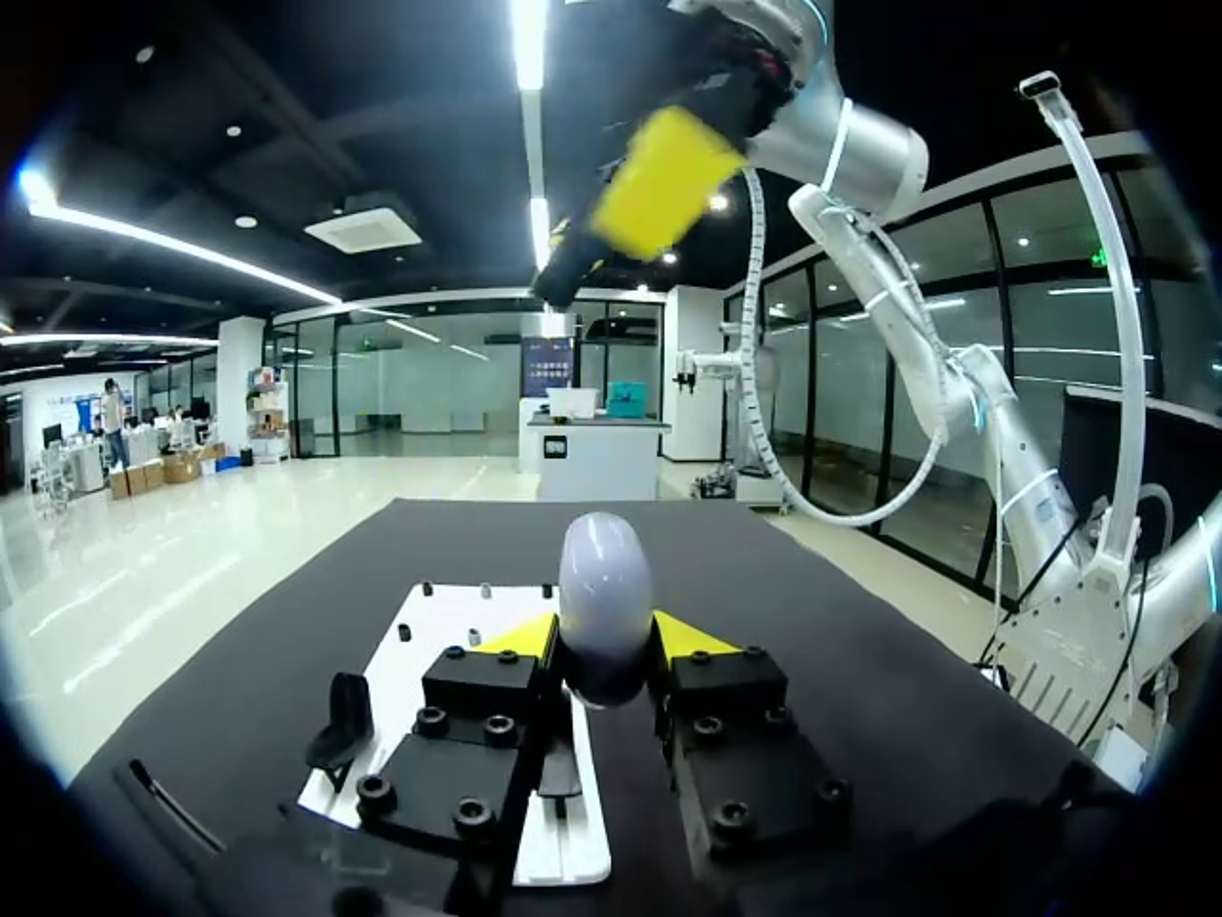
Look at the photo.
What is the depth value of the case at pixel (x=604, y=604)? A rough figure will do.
10 cm.
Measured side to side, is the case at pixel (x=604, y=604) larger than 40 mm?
No.
